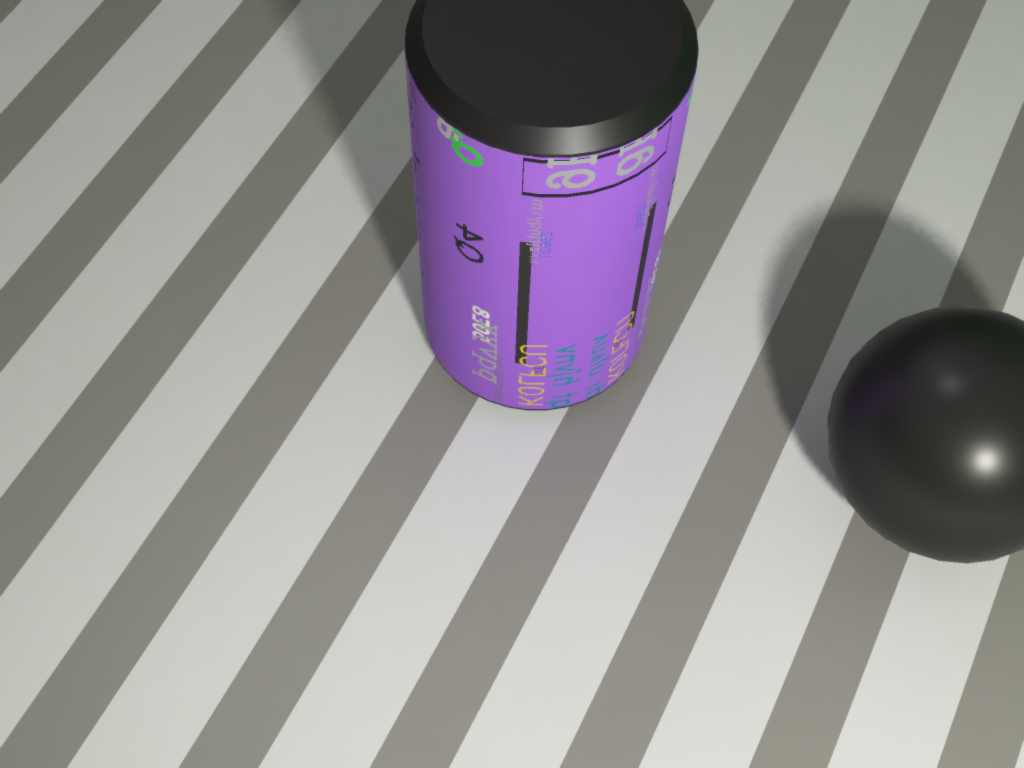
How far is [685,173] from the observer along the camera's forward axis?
43.3 cm

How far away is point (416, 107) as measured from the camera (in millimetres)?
301

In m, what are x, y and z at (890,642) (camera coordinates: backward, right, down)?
(-0.356, 0.100, 0.069)

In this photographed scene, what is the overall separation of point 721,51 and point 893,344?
0.16 m

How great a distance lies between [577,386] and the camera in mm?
376

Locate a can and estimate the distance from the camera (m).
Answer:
[543, 184], 0.294 m

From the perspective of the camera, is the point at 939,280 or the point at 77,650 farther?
the point at 939,280

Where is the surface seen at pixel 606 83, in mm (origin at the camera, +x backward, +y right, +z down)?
(-290, 20, -65)

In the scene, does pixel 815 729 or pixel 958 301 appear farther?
pixel 958 301

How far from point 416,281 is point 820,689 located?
167 millimetres

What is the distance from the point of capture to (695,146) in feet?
1.44

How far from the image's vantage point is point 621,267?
0.33 meters

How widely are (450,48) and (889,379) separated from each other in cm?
13.4

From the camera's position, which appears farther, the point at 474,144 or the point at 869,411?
the point at 869,411

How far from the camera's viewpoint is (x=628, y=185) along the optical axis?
302mm

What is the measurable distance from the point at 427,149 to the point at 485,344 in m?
0.07

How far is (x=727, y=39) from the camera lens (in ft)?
1.51

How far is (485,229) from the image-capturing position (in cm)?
31.4
